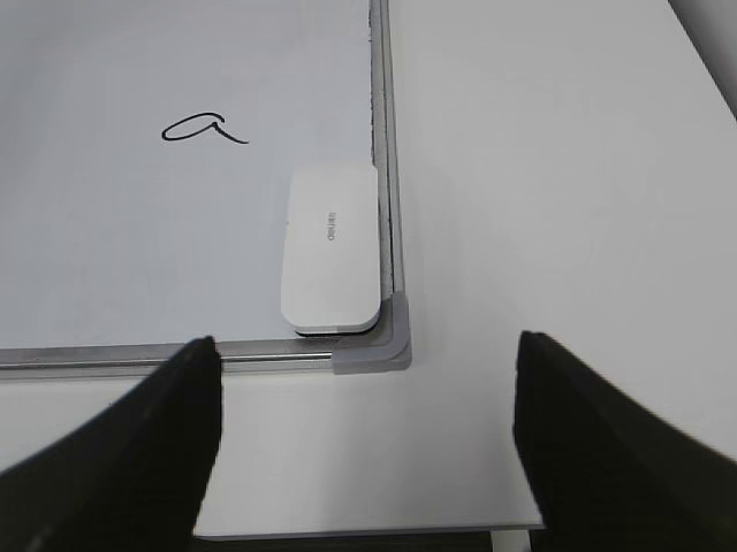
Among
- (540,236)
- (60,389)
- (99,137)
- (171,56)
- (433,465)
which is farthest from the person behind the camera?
(171,56)

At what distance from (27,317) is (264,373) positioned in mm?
170

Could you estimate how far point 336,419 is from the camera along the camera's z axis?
0.336 metres

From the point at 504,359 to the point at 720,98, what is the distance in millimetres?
302

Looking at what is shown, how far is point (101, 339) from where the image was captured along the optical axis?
37.0 cm

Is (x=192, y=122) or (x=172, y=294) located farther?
(x=192, y=122)

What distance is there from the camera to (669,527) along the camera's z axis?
6.5 cm

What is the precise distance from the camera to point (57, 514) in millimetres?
62

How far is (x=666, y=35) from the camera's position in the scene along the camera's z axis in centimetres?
51.5

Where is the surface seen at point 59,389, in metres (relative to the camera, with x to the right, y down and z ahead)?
(-0.195, 0.084, 0.357)

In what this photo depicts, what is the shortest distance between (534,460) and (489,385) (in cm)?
24.0

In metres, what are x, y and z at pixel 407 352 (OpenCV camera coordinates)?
(0.022, 0.060, 0.347)

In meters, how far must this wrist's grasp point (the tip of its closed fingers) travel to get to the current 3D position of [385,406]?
0.227

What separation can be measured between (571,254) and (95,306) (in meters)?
0.327

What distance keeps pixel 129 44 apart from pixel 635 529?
59.4 cm

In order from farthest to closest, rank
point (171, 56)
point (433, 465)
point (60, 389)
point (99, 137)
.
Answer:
point (171, 56) > point (99, 137) > point (60, 389) > point (433, 465)

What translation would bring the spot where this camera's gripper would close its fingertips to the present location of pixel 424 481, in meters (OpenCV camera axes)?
(0.031, 0.100, 0.193)

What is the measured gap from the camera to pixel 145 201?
43.5 cm

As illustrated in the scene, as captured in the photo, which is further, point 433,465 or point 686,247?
point 686,247

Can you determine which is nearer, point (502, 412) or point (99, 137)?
point (502, 412)

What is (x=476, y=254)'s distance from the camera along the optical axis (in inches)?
15.54

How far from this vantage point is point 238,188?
1.436 ft

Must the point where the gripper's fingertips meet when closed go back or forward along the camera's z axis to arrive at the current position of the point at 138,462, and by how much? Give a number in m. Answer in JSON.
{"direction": "back", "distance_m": 0.041}

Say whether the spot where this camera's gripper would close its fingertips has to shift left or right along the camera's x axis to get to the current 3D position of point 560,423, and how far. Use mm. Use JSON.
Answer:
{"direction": "right", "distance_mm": 33}

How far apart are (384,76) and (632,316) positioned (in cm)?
28.9

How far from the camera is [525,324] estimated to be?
1.191 feet

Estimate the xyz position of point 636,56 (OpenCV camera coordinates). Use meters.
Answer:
(0.233, -0.175, 0.501)
